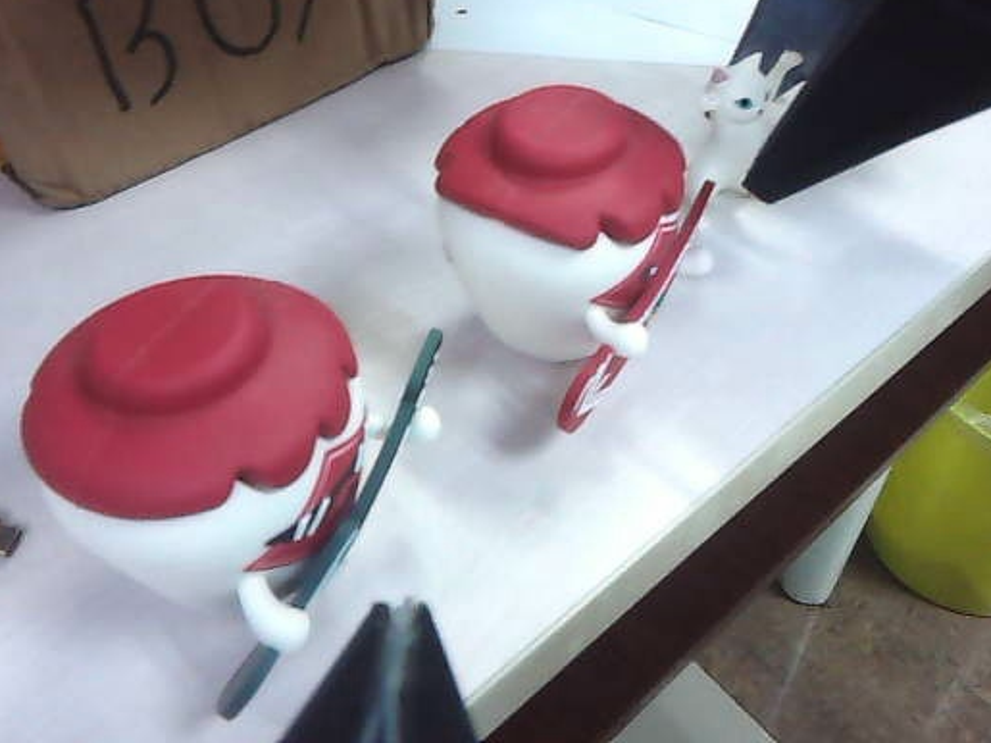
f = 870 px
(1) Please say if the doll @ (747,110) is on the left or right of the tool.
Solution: Right
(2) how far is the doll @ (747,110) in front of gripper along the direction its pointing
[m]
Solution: Roughly 0.207 metres
